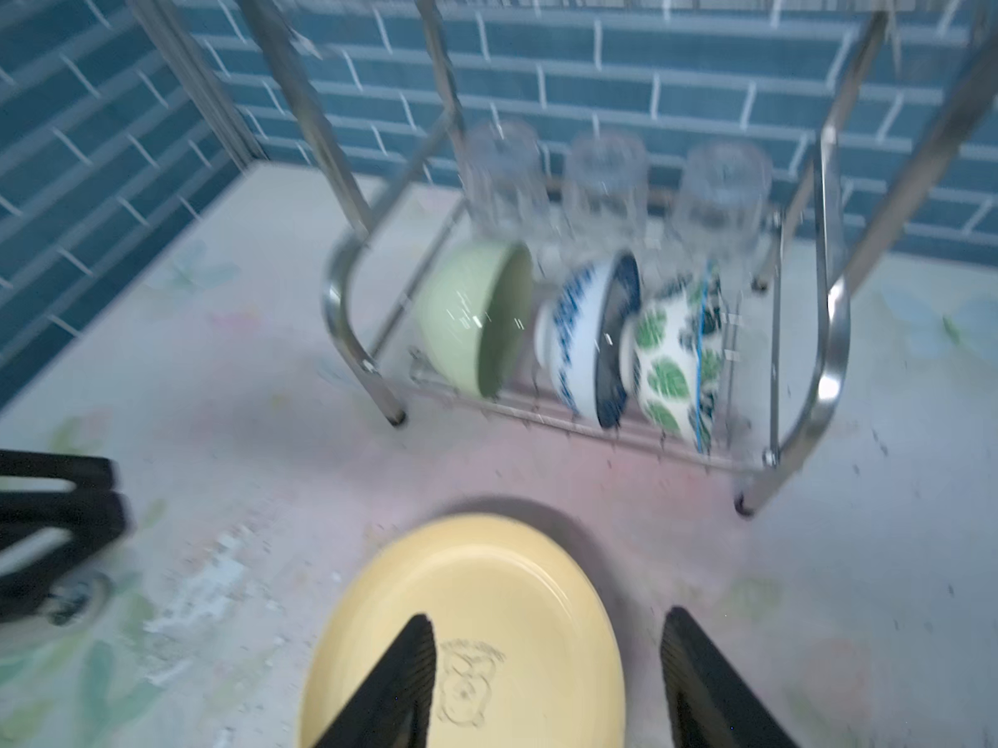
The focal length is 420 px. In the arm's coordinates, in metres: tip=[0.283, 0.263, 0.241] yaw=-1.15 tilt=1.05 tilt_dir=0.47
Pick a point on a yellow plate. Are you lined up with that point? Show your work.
Yellow plate: pixel (529, 674)
Spot straight below the gripper: (569, 667)
Gap right in the image ≈ -0.026 m
Gap up in the image ≈ -0.002 m
Image right, in the arm's axes = (cos(yaw), sin(yaw)) = (cos(-1.15), sin(-1.15)) = (0.408, -0.913)
Image up, in the arm's axes = (-sin(yaw), cos(yaw)) = (0.913, 0.408)
Move = gap right * image right + gap up * image up = -0.026 * (0.408, -0.913) + (-0.002) * (0.913, 0.408) = (-0.012, 0.023) m
Target = tip + move = (0.283, 0.263) + (-0.012, 0.023) = (0.271, 0.286) m
Length of the move = sqrt((-0.012)^2 + 0.023^2) = 0.026 m
Lined up (within 0.02 m)? 0.026 >= 0.02, so no
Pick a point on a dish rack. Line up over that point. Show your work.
Dish rack: pixel (846, 263)
Spot straight below the gripper: (569, 667)
Gap right in the image ≈ 0.164 m
Gap up in the image ≈ 0.170 m
Image right, in the arm's axes = (cos(yaw), sin(yaw)) = (cos(-1.15), sin(-1.15)) = (0.408, -0.913)
Image up, in the arm's axes = (-sin(yaw), cos(yaw)) = (0.913, 0.408)
Move = gap right * image right + gap up * image up = 0.164 * (0.408, -0.913) + 0.170 * (0.913, 0.408) = (0.222, -0.080) m
Target = tip + move = (0.283, 0.263) + (0.222, -0.080) = (0.505, 0.183) m
Length of the move = sqrt(0.222^2 + (-0.080)^2) = 0.236 m
Lined up to begin with (within 0.02 m)? 0.236 >= 0.02, so no
